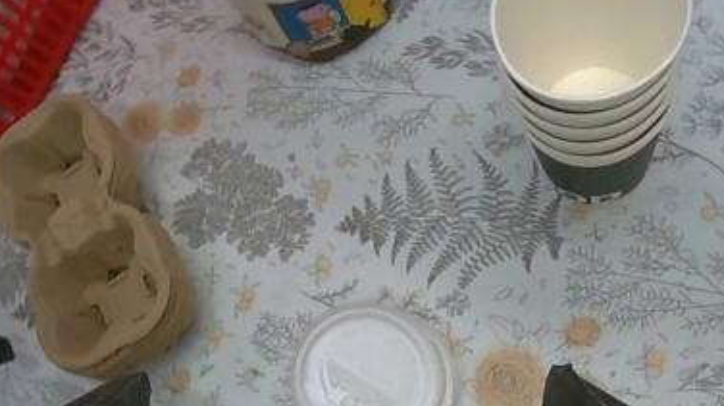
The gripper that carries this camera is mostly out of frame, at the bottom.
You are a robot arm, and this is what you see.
the top cup left-right relation to gripper: Right.
TCP to the top cup along tool axis: 26.0 centimetres.
fingertip-to-lid at column 372, row 376 lateral offset: Right by 1.3 centimetres.
the lid at column 372, row 376 distance along gripper axis: 18.2 centimetres.
